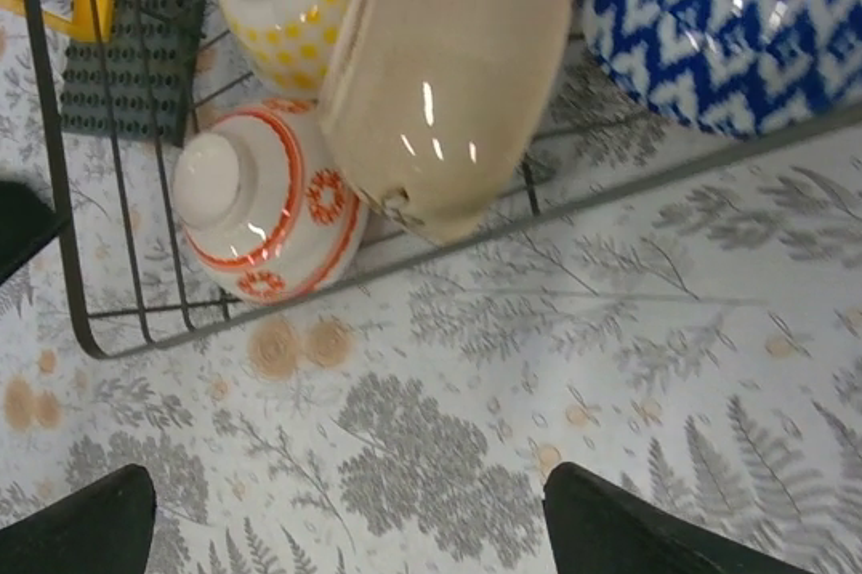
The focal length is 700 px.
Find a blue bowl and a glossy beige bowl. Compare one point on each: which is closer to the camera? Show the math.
Blue bowl: pixel (739, 66), depth: about 20.2 cm
Glossy beige bowl: pixel (443, 69), depth: about 22.5 cm
Compare the depths: 20.2 < 22.5
Closer: blue bowl
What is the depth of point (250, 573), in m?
0.45
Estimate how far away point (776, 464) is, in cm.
28.5
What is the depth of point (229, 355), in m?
0.45
